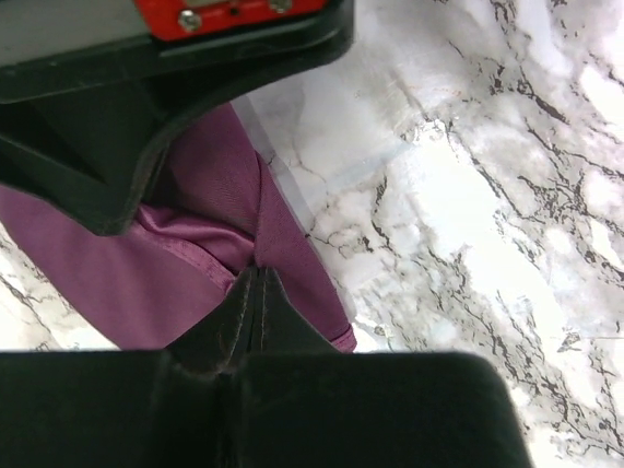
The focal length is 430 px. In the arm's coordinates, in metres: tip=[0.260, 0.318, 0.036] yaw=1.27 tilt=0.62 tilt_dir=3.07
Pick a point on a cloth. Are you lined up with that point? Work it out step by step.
Cloth: pixel (216, 218)
Where the gripper would land if lowered straight down: (270, 257)
Error right in the picture ≈ -0.018 m
Error up in the picture ≈ 0.017 m
Picture right, in the arm's axes = (cos(yaw), sin(yaw)) = (cos(1.27), sin(1.27)) = (0.296, 0.955)
Picture up, in the arm's axes = (-sin(yaw), cos(yaw)) = (-0.955, 0.296)
Move = error right * picture right + error up * picture up = -0.018 * (0.296, 0.955) + 0.017 * (-0.955, 0.296) = (-0.022, -0.012) m
Target = tip + move = (0.260, 0.318) + (-0.022, -0.012) = (0.238, 0.306) m
Length of the move = sqrt((-0.022)^2 + (-0.012)^2) = 0.025 m
Lined up (within 0.02 m)? 0.025 >= 0.02, so no
